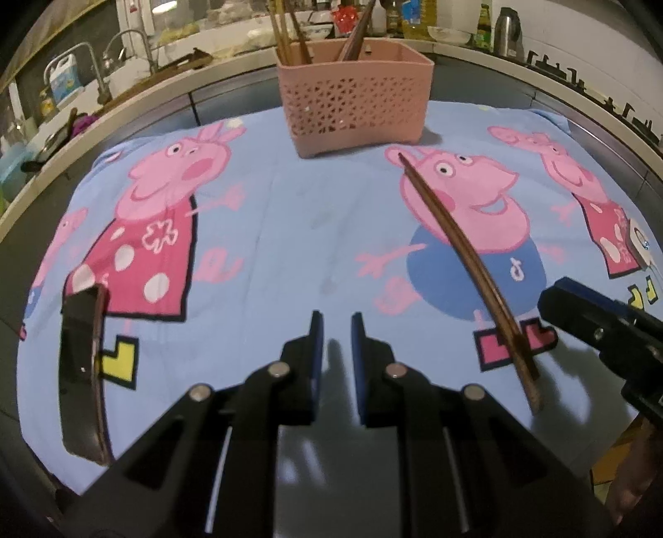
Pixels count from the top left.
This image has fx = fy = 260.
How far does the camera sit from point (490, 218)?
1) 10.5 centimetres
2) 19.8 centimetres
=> 2
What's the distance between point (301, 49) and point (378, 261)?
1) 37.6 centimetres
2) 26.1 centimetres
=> 2
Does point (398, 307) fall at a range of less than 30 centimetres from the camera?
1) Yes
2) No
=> 1
